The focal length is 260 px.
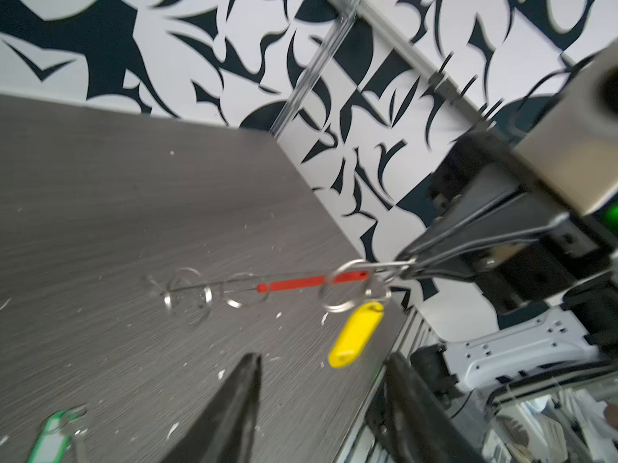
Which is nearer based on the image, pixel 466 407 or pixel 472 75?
pixel 472 75

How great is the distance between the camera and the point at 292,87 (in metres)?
0.844

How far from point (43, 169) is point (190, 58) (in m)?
0.361

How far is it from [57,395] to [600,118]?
45.3 centimetres

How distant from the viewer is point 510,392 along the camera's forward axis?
670 mm

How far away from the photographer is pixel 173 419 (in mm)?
314

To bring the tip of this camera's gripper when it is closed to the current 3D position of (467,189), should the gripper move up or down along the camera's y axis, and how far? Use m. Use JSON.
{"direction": "up", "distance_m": 0.070}

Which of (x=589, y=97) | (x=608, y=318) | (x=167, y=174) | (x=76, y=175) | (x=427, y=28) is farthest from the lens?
(x=427, y=28)

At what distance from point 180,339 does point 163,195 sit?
0.827 ft

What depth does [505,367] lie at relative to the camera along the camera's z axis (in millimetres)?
397

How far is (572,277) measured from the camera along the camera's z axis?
138 millimetres

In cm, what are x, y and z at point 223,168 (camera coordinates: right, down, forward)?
(-20.7, -14.7, 63.7)

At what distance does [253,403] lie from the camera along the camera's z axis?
0.085 meters

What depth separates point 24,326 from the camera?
0.287 m

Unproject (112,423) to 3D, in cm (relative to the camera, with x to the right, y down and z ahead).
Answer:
(-20.3, 18.5, 28.5)

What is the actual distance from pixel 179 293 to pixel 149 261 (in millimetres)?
64

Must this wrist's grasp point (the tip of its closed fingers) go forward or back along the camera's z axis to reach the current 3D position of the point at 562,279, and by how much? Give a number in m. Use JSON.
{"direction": "forward", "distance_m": 0.045}

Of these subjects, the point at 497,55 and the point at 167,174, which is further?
the point at 497,55

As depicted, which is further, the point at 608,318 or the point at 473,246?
the point at 608,318

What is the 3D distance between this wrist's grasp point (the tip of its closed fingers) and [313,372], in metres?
0.405

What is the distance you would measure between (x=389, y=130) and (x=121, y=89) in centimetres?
65.4

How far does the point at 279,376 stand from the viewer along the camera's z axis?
41.9 cm

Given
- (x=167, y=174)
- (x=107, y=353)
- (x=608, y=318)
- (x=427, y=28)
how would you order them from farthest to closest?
(x=427, y=28)
(x=167, y=174)
(x=608, y=318)
(x=107, y=353)

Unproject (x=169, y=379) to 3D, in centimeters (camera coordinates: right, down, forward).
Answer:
(-17.1, 16.9, 33.4)

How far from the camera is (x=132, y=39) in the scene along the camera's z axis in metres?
0.491

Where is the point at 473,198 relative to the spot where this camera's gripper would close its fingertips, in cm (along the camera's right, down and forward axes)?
(8.6, -6.4, 4.1)

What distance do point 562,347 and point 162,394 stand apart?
535mm
